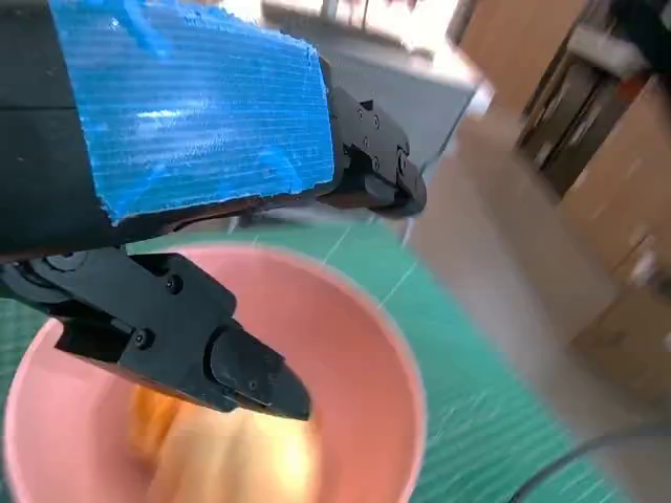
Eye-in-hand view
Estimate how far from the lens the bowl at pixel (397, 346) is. Around 247 millimetres
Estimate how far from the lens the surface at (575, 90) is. Around 2227 millimetres
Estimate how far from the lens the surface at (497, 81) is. Around 2808 millimetres
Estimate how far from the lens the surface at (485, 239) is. Around 1742 millimetres
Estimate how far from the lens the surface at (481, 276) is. Around 1529 millimetres
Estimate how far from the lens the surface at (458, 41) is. Around 2952 millimetres
